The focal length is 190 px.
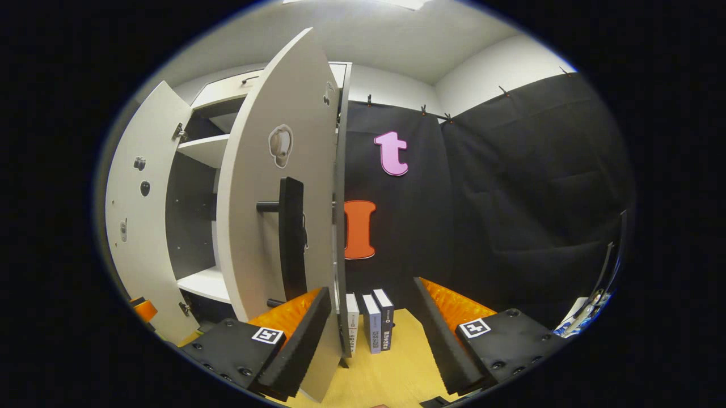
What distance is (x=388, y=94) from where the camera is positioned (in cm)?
122.0

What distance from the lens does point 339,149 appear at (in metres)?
0.366

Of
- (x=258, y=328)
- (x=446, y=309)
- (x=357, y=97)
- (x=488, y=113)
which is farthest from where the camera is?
(x=357, y=97)

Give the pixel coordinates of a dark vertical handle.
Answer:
[292, 243]

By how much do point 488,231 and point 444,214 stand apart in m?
0.311

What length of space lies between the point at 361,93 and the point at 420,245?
1.322 m

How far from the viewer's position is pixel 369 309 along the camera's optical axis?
522 mm

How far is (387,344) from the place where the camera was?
53.7cm

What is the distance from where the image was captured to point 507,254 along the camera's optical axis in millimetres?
692

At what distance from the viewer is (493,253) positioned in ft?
2.533

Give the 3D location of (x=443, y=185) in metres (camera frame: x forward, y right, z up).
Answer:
(1.079, 0.521, 0.174)

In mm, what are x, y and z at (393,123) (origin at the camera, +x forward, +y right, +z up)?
(1065, 203, 638)

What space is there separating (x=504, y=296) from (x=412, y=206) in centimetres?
81.9

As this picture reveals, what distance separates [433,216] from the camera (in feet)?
3.397

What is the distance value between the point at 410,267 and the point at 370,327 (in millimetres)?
538

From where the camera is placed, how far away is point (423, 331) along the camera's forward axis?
0.668m

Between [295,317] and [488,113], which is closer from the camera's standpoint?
[295,317]

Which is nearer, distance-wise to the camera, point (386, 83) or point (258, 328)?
point (258, 328)
